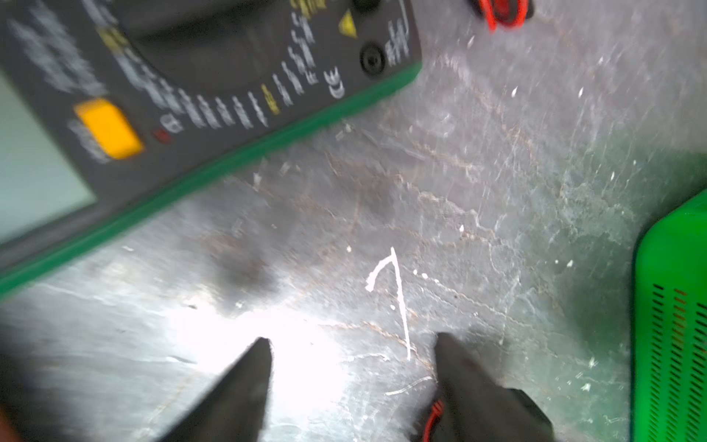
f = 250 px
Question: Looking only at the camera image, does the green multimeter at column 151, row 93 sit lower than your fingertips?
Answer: No.

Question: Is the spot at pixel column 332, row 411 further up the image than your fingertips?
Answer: No.

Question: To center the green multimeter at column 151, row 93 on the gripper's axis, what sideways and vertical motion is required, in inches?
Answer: 2.2 in to the left / 3.3 in up.

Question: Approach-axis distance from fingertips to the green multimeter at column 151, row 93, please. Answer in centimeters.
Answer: 1.3 cm.

